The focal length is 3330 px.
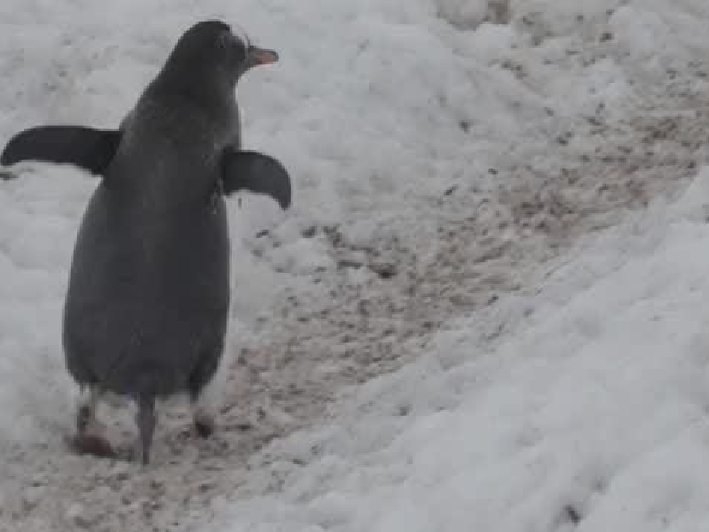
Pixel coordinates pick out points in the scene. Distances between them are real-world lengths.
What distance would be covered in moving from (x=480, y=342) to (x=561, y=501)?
11.1ft

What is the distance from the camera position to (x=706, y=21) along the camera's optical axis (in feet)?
55.8

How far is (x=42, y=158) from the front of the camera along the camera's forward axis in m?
12.6

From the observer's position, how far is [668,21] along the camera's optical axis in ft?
55.7

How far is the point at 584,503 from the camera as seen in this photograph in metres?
8.92

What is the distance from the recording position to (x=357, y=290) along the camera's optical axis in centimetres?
1384

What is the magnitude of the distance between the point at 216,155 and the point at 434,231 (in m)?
2.19

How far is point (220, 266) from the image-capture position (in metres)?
12.1

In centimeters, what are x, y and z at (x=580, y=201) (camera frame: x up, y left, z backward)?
(28, -97, -1445)

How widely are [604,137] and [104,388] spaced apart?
4.25 metres

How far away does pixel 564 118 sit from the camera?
15.9 metres

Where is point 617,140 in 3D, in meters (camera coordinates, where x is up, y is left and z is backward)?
(0.58, -1.21, -15.41)

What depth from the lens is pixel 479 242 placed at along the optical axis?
14.2 metres

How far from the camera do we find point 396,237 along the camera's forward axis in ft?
47.3

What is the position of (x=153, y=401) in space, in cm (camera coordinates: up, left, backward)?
(-49, 72, -1189)
